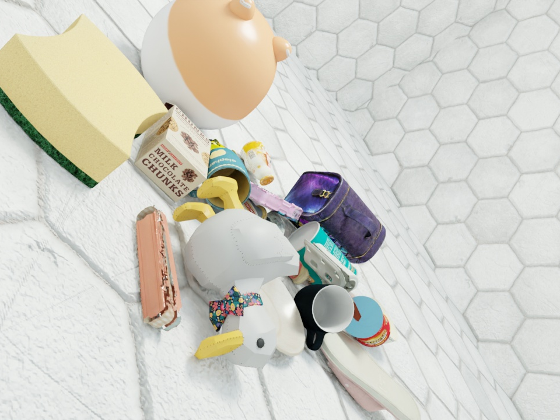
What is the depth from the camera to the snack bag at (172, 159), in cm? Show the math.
Opposite edges: (147, 129), (202, 183)
Actual span across the view: about 13.5 cm
Apparent span = sqrt((202 - 147)^2 + (183 - 129)^2) = 77 px
Focal length: about 540 px
Depth = focal length * actual span / apparent span = 540 * 13.5 / 77 = 94.7 cm
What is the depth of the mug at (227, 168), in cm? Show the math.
Opposite edges: (218, 142), (215, 212)
Actual span across the view: about 12.2 cm
Apparent span = sqrt((218 - 215)^2 + (212 - 142)^2) = 70 px
Depth = focal length * actual span / apparent span = 540 * 12.2 / 70 = 94.1 cm
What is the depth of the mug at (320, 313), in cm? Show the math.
Opposite edges: (316, 284), (316, 350)
Actual span across the view: about 12.1 cm
Apparent span = 350 - 284 = 66 px
Depth = focal length * actual span / apparent span = 540 * 12.1 / 66 = 99.0 cm
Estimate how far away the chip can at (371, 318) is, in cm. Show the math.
Opposite edges: (368, 296), (368, 347)
Actual span across the view: about 10.5 cm
Apparent span = 347 - 296 = 51 px
Depth = focal length * actual span / apparent span = 540 * 10.5 / 51 = 111.2 cm
